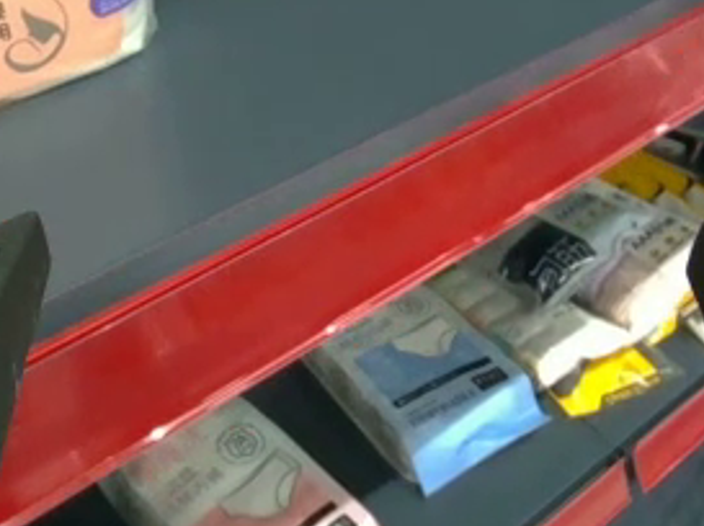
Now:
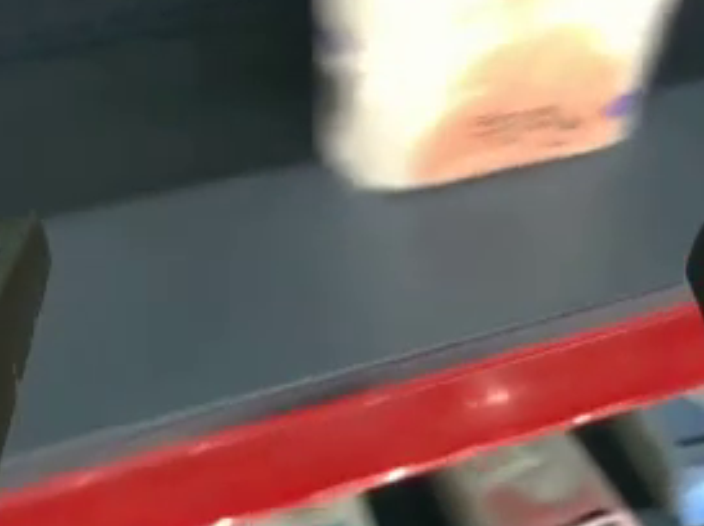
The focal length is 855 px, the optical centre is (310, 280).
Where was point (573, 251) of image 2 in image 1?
[66, 211]
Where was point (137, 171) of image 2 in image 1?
out of view
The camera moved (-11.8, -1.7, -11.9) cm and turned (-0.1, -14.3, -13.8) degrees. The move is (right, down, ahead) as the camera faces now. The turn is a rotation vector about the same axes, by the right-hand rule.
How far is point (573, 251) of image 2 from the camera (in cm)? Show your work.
Same point in image 1: (66, 211)
Lens distortion: small
Corrected for the turn = (66, 211) rotated by (0.1, 14.3, 13.8) degrees = (306, 183)
Parallax in x = 306 - 573 = -267 px
Pixels from centre = 306 - 310 = -4 px
Depth = (focal length * move right - pixels from centre * move ahead) / parallax = (855 * (-11.8) - (-4) * (-11.9)) / (-267) = (-10089 - 47.6) / (-267) = -10136.6 / (-267) = 38.0 cm
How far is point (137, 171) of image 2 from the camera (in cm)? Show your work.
Same point in image 1: out of view, so can't triangulate
Depth ≈ 45.7 cm
